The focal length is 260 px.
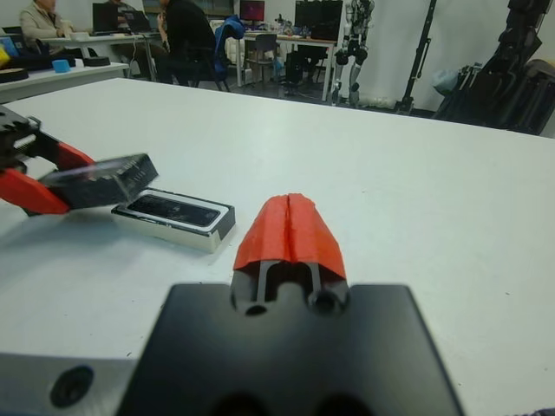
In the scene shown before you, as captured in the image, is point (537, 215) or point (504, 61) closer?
point (537, 215)

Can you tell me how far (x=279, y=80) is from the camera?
368.7cm

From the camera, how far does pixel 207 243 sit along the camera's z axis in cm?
22.9

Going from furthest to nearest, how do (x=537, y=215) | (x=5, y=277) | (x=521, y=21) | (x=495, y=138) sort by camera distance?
(x=521, y=21), (x=495, y=138), (x=537, y=215), (x=5, y=277)

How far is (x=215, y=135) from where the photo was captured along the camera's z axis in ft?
1.55

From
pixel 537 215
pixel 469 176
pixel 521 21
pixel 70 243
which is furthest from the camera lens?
pixel 521 21

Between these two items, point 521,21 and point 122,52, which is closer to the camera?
point 521,21

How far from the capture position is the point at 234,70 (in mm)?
3628

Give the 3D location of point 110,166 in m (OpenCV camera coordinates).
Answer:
(-0.158, -0.052, 0.232)

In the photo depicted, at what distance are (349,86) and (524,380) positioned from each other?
11.384 ft

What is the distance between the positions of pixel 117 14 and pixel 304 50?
2173 millimetres

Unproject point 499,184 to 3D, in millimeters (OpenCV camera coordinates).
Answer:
(305, -57, 366)

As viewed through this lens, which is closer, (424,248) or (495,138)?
(424,248)

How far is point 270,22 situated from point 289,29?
29.5 centimetres

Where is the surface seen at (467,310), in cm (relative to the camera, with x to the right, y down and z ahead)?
(14.1, 6.7, 19.9)

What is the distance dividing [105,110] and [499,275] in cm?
73.1

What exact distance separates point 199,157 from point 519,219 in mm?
428

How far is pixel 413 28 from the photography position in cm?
280.0

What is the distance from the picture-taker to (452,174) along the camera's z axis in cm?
38.3

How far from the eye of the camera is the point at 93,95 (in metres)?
0.65

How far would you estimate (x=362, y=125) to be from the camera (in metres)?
0.56

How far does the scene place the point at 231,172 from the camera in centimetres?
36.2

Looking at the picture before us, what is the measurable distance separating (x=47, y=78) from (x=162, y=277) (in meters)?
1.10
